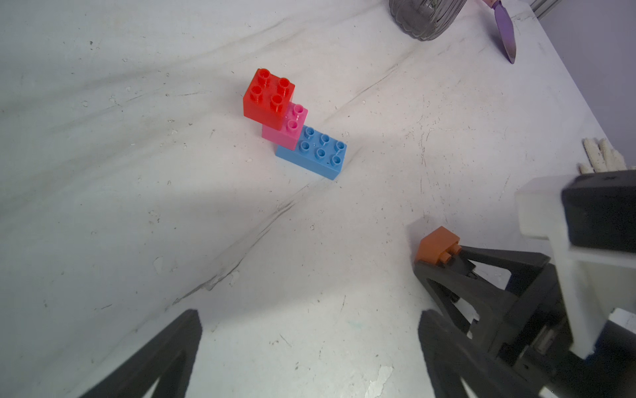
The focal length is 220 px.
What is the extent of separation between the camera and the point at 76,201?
164mm

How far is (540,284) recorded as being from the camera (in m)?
0.15

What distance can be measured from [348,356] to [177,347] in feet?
0.49

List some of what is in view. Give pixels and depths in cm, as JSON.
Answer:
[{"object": "pink square plastic brick", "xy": [284, 133], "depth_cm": 18.6}, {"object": "red square plastic brick", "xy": [268, 94], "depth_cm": 17.1}, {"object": "long light-blue studded plastic brick", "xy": [316, 157], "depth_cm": 20.8}]

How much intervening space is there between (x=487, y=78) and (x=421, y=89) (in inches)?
6.13

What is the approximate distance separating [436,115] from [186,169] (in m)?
0.31

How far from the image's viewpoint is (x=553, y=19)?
0.53 m

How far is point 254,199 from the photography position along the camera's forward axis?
0.659 feet

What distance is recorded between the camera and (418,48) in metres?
0.34

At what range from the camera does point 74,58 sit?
0.19 meters

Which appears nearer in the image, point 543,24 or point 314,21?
point 314,21

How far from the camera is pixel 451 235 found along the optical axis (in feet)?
0.71

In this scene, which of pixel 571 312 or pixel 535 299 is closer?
pixel 571 312

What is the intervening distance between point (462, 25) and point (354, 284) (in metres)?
0.48

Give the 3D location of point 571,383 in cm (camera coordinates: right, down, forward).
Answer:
(15.1, 10.2, 13.0)

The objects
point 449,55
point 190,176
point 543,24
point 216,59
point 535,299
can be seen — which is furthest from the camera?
point 543,24

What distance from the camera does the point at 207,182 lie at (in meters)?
0.19

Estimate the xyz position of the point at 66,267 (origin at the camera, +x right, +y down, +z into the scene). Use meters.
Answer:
(-0.167, 0.046, 0.151)
